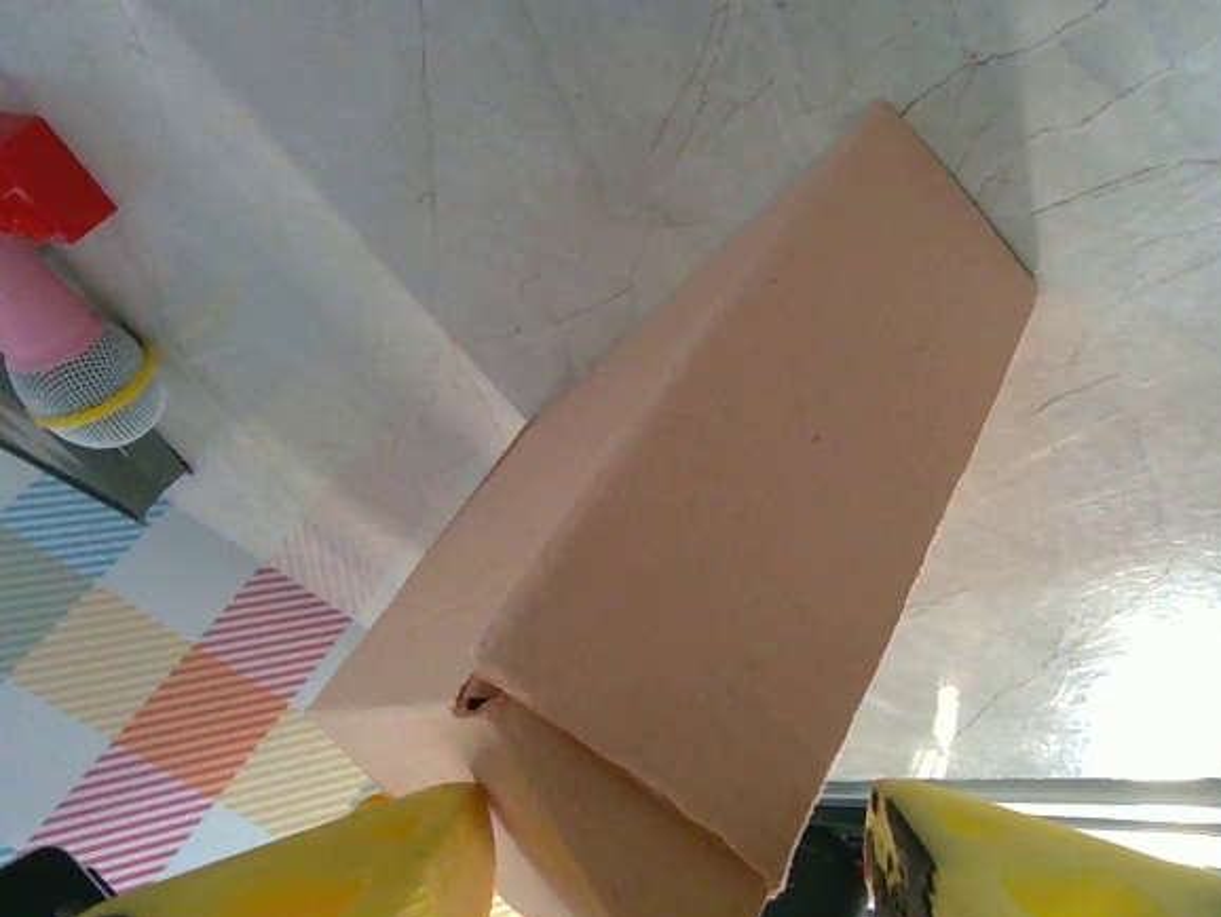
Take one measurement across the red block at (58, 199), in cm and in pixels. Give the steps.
Real size ≈ 3.0 cm
Endpoints: (58, 138), (58, 239)
Apparent size = 239 - 138 = 101 px
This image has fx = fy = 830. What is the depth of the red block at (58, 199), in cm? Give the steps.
Depth = focal length · real size / apparent size = 830 · 3.0 / 101 = 24.7 cm
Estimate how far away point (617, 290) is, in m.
0.183
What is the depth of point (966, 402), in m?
0.117
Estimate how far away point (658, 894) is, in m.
0.084
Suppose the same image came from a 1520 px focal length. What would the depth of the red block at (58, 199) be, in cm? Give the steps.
Depth = focal length · real size / apparent size = 1520 · 3.0 / 101 = 45.1 cm
